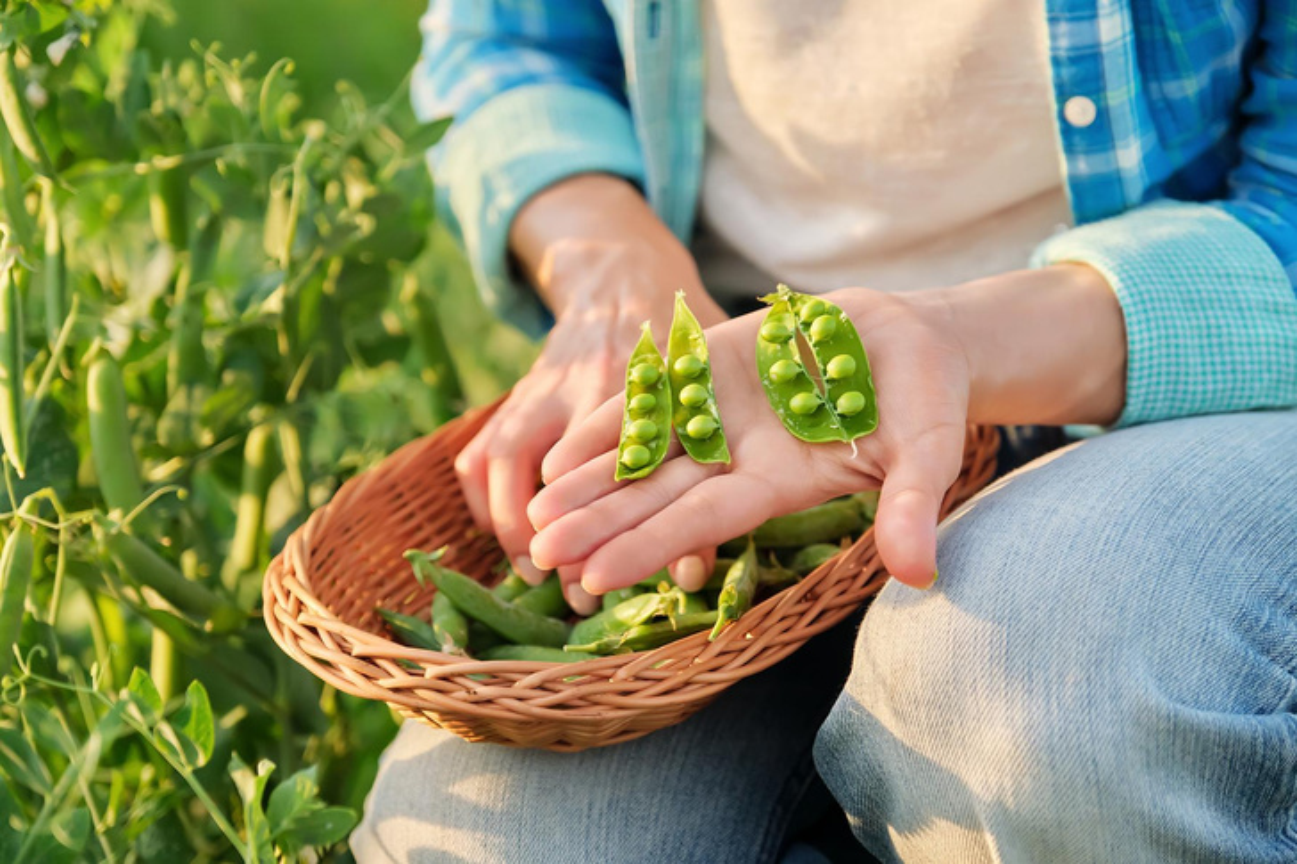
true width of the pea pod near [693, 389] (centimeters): 1.6
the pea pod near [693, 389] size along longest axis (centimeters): 6.8
